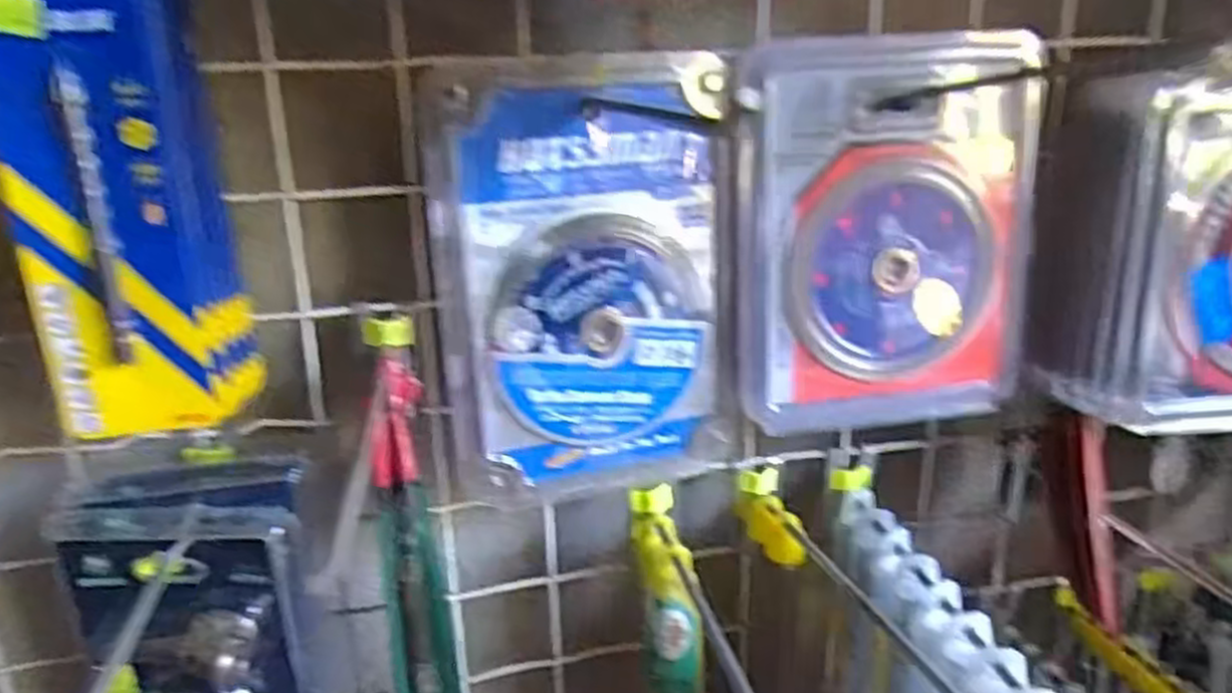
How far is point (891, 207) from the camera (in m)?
0.364
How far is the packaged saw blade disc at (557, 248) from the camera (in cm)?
36.7
